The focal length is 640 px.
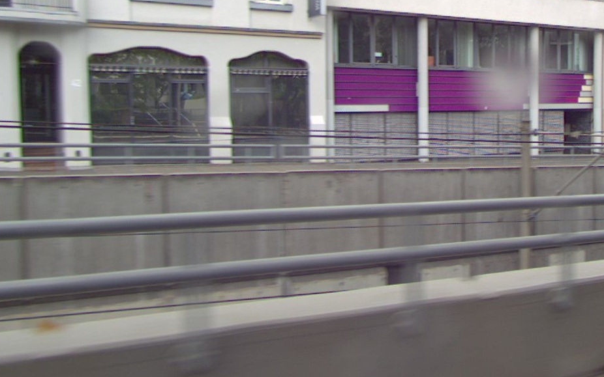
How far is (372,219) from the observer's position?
1227 cm

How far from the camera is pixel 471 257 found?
1331cm

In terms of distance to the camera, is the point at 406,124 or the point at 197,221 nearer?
the point at 197,221

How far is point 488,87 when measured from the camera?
28.2 metres

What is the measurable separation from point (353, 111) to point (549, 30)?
14782 millimetres

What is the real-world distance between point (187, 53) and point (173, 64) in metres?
0.80

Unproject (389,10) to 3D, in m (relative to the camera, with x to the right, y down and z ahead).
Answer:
(3.60, -7.03, 25.70)

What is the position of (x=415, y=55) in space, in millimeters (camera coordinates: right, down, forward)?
(4745, -5280, 25972)

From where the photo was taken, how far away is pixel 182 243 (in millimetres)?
10909

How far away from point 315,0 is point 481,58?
15444 mm

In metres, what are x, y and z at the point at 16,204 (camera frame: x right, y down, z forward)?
(-4.06, 0.21, 9.99)

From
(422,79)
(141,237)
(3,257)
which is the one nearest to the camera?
(3,257)

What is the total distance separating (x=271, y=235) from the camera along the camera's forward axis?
37.8 feet

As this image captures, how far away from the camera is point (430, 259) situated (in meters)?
12.9

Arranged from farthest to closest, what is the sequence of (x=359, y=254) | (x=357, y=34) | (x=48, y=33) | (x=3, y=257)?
1. (x=357, y=34)
2. (x=48, y=33)
3. (x=359, y=254)
4. (x=3, y=257)

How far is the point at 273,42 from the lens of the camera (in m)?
22.9

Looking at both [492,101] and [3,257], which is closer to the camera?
[3,257]

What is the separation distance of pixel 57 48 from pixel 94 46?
3.32 ft

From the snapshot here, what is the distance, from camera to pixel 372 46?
1013 inches

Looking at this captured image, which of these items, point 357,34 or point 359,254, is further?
point 357,34

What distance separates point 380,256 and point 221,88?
11577mm

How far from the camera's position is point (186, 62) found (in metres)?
21.7

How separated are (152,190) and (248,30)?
12.9 m
